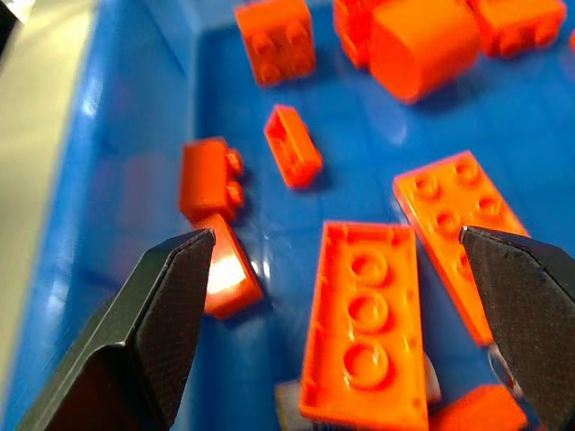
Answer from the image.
what is distance of the spot at (x=226, y=59) to the camera
1: 18.9 centimetres
2: 8.8 centimetres
1: 18.9 centimetres
Which is nearest the camera out of the spot at (x=475, y=251) and the spot at (x=254, y=146)?
1: the spot at (x=475, y=251)
2: the spot at (x=254, y=146)
1: the spot at (x=475, y=251)
How far away does the spot at (x=252, y=358) sit from the point where this was shot?
1: 11.8 centimetres
2: 18.6 centimetres
1: 11.8 centimetres
In terms of distance from the camera, does the spot at (x=359, y=144) exceed the spot at (x=381, y=321)?
1: Yes
2: No
1: Yes
Report the depth value at the spot at (x=248, y=43).
1: 32.7 centimetres
2: 7.4 centimetres
3: 15.6 centimetres
3: 15.6 centimetres
